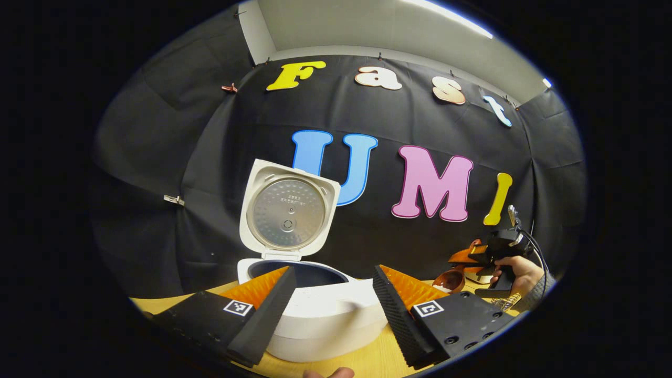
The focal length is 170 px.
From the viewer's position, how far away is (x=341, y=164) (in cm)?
62.3

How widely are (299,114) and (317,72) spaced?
389mm

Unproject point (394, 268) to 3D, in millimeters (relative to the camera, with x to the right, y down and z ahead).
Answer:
(247, 362, 609)

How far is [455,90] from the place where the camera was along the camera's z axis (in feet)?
1.92

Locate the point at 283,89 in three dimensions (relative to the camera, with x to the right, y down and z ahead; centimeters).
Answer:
(-27.3, -61.5, 69.8)

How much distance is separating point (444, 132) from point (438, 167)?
0.20 metres

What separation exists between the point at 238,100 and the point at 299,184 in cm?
78.1

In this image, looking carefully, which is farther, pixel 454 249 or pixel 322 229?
pixel 454 249

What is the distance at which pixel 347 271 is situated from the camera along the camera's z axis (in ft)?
2.02

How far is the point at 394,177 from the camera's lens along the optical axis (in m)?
0.60

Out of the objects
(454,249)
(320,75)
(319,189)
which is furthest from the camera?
(320,75)

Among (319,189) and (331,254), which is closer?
(319,189)

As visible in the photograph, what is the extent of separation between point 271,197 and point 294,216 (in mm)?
85

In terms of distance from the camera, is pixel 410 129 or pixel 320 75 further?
pixel 320 75

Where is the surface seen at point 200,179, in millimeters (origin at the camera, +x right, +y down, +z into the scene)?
(-571, -61, 539)

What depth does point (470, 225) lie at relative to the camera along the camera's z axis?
1.860ft

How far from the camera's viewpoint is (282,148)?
641mm

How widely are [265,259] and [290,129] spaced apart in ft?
1.86

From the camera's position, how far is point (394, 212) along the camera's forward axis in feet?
1.96

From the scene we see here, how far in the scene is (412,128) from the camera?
60.4cm

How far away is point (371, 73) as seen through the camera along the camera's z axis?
688mm

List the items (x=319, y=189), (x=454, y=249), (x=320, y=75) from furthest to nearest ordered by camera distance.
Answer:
(x=320, y=75) → (x=454, y=249) → (x=319, y=189)

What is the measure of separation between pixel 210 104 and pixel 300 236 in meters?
0.82
